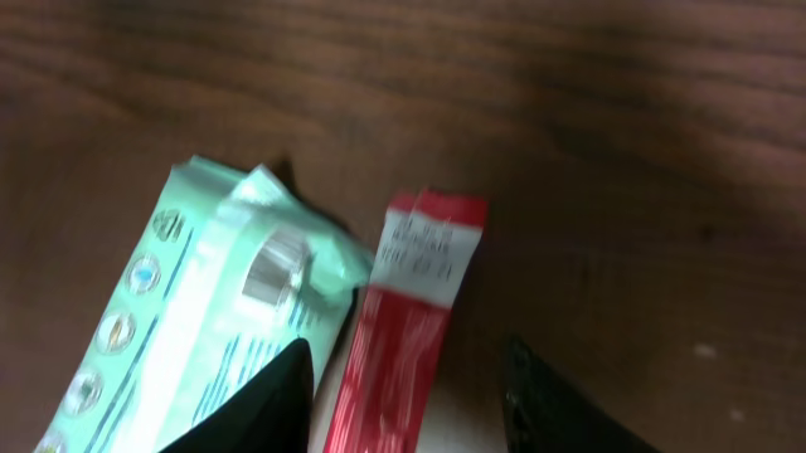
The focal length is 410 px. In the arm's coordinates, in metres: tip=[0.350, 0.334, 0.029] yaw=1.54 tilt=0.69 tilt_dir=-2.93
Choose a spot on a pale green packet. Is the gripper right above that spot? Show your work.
Pale green packet: pixel (270, 268)
Where the gripper would land: (417, 363)
Error right in the image ~ -0.042 m
Error up in the image ~ 0.027 m
Image right, in the arm's axes = (cos(yaw), sin(yaw)) = (cos(1.54), sin(1.54)) = (0.031, 1.000)
Image up, in the arm's axes = (-sin(yaw), cos(yaw)) = (-1.000, 0.031)
Move = error right * image right + error up * image up = -0.042 * (0.031, 1.000) + 0.027 * (-1.000, 0.031) = (-0.028, -0.041) m
Target = tip + move = (0.350, 0.334) + (-0.028, -0.041) = (0.322, 0.293) m
Length of the move = sqrt((-0.028)**2 + (-0.041)**2) = 0.050 m
Lined up (within 0.02 m)? 0.050 >= 0.02, so no
